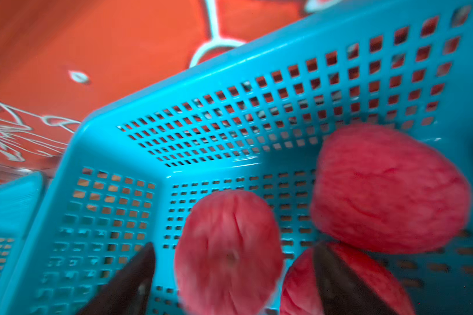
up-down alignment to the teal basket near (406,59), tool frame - 3.1 inches up
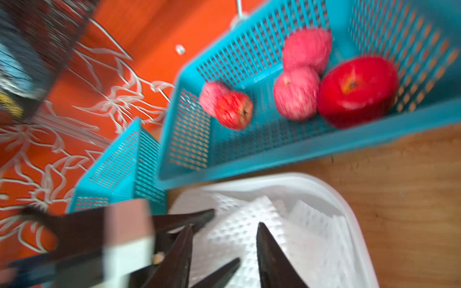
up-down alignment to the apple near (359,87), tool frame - 2.3 inches up
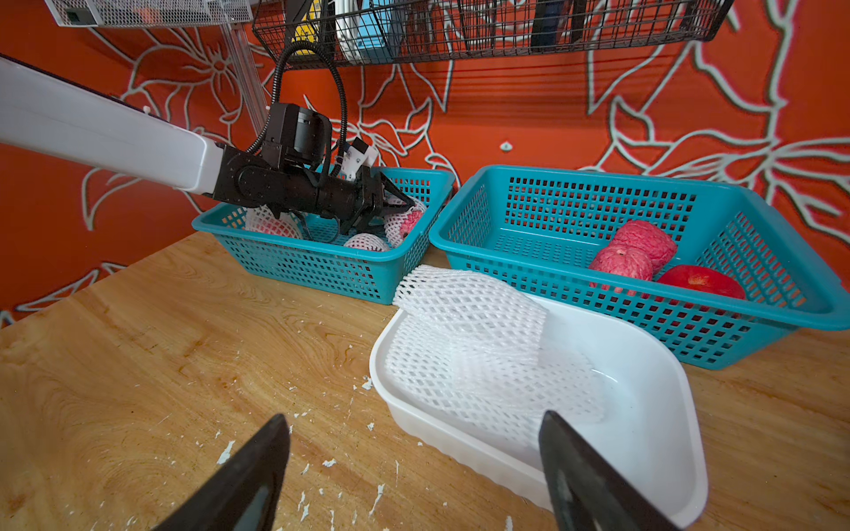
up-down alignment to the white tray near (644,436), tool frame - 5.9 inches down
